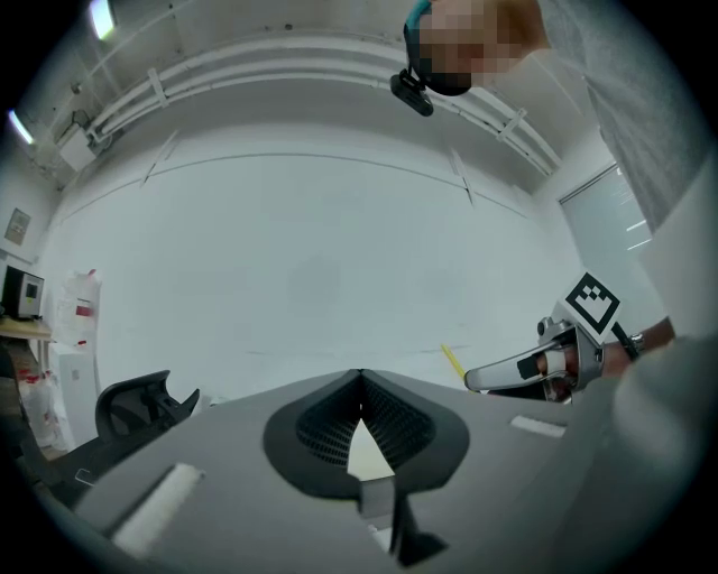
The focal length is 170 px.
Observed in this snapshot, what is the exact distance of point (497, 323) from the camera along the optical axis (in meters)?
0.801

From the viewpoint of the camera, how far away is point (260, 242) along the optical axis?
680mm

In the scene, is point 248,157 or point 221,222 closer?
point 221,222

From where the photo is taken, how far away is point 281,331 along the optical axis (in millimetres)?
609

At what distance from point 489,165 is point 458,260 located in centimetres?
148.6

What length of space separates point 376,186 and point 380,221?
0.243 metres

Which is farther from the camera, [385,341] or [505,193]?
[505,193]

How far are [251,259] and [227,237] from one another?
0.620 feet

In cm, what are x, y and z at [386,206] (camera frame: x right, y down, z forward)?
(15.0, -41.7, 84.7)

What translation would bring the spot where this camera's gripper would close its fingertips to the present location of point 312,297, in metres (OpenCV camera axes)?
(-0.192, -0.002, 0.554)

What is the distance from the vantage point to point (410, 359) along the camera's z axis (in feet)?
2.192

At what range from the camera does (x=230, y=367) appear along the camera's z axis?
1.751ft

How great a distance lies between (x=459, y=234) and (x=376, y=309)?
695 millimetres

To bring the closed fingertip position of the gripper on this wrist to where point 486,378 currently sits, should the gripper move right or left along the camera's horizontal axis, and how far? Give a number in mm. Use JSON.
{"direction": "right", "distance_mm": 127}

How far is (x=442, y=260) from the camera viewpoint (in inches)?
32.57

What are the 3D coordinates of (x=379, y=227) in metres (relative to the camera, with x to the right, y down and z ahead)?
(0.106, -0.287, 0.805)

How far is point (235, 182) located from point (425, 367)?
135.8 cm

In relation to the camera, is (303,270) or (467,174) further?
(467,174)

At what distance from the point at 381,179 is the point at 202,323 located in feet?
3.813

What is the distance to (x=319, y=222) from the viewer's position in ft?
2.475

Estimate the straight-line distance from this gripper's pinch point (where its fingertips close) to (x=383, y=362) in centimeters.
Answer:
60.5

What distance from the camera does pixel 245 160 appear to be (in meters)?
0.781

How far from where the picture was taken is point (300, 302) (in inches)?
25.65

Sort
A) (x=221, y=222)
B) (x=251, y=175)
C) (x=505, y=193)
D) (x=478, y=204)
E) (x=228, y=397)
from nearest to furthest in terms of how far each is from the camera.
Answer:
(x=228, y=397)
(x=221, y=222)
(x=251, y=175)
(x=478, y=204)
(x=505, y=193)

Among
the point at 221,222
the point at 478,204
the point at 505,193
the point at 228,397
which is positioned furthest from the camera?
the point at 505,193

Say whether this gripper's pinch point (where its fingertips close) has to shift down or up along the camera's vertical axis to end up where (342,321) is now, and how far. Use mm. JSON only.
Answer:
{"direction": "down", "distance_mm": 91}

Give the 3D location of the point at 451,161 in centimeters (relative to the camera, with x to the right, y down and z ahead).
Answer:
(79.6, -105.3, 115.0)
